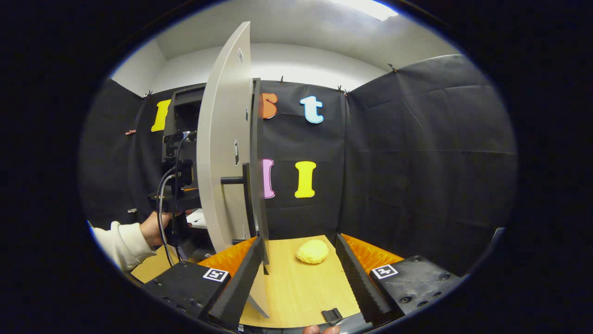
**How far is pixel (x=307, y=65) from where the picture was taken?**
Approx. 103.6 cm.

**Pixel (x=285, y=217) is how far from pixel (x=339, y=179)?**
Approx. 49.3 cm.

**Find the distance between pixel (x=310, y=235) and pixel (x=307, y=65).**
Approx. 166.2 cm.

**Estimate the distance between the camera and pixel (x=339, y=179).**
Approx. 103.9 cm.

**Can you tell if pixel (x=310, y=235) is more than 130 cm away from the camera? Write 1 for yes and 0 for no.**
0

**Find the distance between pixel (x=342, y=160) and the camera.**
Approx. 103.6 cm.

**Measure how far pixel (x=294, y=221) and pixel (x=342, y=160) are from each other.**
Approx. 60.7 cm.

**Pixel (x=285, y=217) is less than 40 cm from camera, true? Write 1 for yes and 0 for no.**
0

